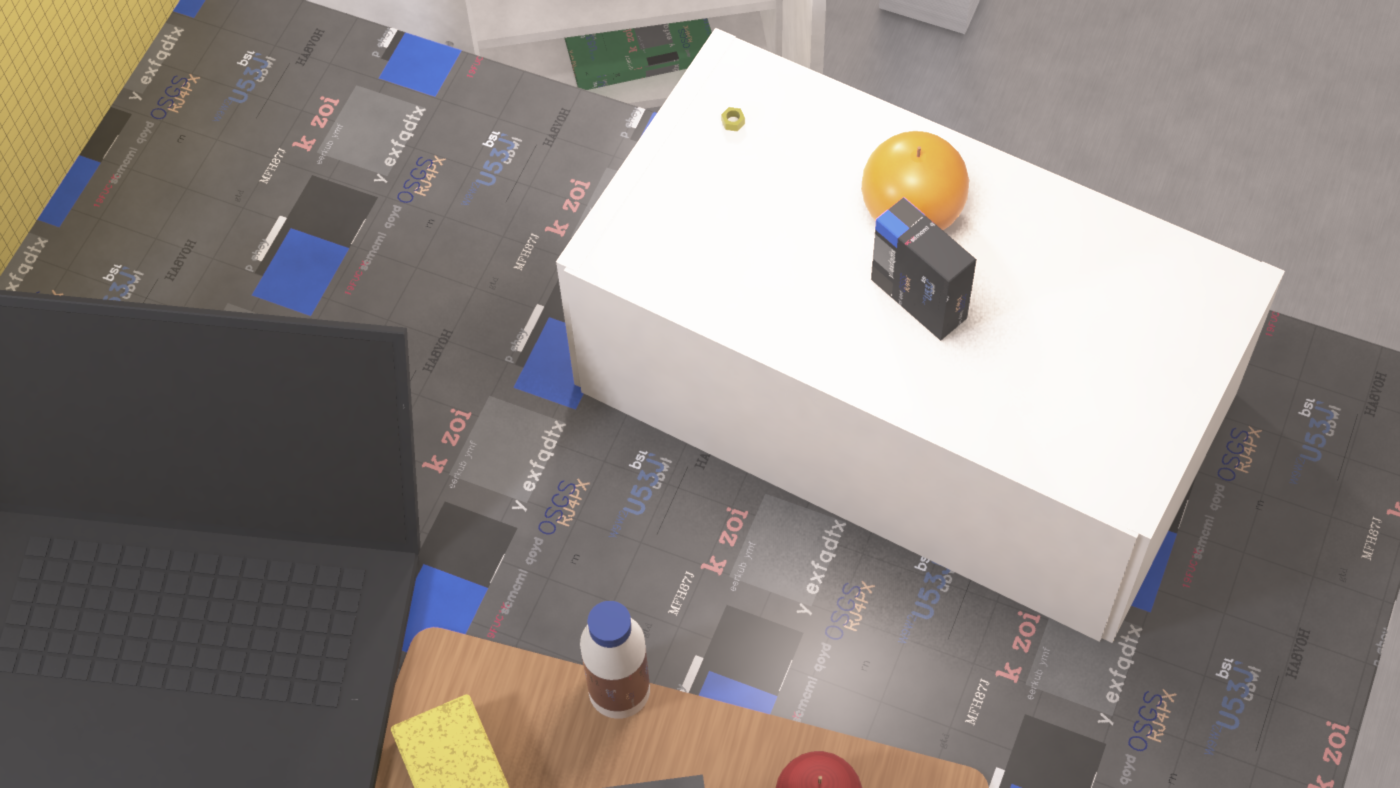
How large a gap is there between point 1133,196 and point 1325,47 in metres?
0.367

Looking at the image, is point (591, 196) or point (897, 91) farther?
point (897, 91)

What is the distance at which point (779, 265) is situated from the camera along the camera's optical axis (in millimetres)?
1615

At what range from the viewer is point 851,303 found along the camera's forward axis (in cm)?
159.8

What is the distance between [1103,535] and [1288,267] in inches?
55.54

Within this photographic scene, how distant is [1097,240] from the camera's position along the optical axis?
1619 millimetres

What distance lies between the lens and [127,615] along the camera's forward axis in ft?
5.501

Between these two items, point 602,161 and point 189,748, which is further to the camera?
point 602,161

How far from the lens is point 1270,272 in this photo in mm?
1602

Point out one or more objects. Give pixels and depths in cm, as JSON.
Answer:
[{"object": "nut", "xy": [734, 124], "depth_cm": 166.5}, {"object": "box", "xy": [922, 268], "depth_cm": 152.9}]

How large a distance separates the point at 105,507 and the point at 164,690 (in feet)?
0.514

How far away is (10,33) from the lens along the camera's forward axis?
173.8 cm

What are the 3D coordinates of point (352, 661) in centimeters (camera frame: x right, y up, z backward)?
(-25.9, -20.0, -165.5)

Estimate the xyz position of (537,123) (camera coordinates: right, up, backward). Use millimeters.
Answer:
(-140, 232, -1906)

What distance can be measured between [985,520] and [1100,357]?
0.143 m

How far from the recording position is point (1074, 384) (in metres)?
1.562

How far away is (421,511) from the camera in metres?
1.730

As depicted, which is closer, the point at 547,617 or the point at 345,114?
the point at 547,617
